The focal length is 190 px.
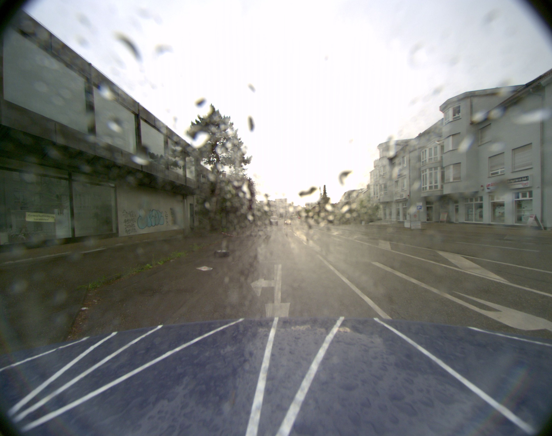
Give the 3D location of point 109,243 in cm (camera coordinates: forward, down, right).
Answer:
(946, 112, -820)

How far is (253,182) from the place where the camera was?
30555 mm

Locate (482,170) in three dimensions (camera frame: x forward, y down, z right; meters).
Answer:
(17.22, -4.43, 18.21)

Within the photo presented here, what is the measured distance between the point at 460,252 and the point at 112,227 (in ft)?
57.7

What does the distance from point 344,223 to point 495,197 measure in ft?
80.8

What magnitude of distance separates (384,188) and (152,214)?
30405 millimetres

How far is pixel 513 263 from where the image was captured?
6.03 metres

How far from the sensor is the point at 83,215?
32.7ft

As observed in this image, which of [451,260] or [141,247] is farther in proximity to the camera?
[141,247]

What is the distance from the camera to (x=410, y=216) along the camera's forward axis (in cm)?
2406

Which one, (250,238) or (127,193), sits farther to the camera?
(250,238)

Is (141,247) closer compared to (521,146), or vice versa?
(141,247)

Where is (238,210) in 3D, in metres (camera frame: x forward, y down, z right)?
(22.88, -1.17, -4.56)

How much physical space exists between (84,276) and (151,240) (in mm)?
7827

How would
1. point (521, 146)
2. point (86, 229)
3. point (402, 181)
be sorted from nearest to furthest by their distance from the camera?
point (86, 229), point (521, 146), point (402, 181)

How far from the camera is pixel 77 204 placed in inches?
379

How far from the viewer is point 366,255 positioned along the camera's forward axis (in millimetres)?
8031

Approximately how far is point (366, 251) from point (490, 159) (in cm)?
1729

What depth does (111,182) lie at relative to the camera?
31.9 ft

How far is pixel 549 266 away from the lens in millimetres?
5618

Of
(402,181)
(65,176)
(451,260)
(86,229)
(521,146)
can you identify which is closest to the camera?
(451,260)

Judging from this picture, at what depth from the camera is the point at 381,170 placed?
3063 cm

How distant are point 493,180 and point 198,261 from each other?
23.3 m
